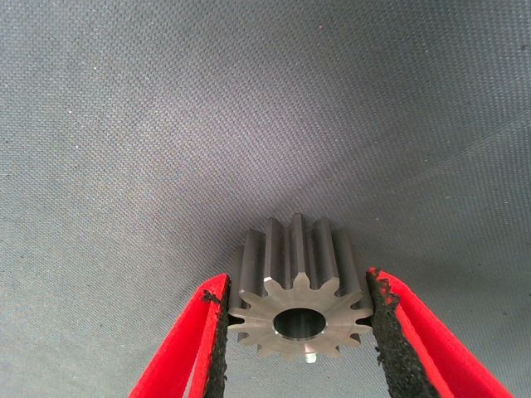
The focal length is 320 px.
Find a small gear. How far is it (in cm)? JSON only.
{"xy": [299, 300], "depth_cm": 8.1}
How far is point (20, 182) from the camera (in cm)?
9.1
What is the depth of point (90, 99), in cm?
8.0
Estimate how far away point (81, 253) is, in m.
0.106
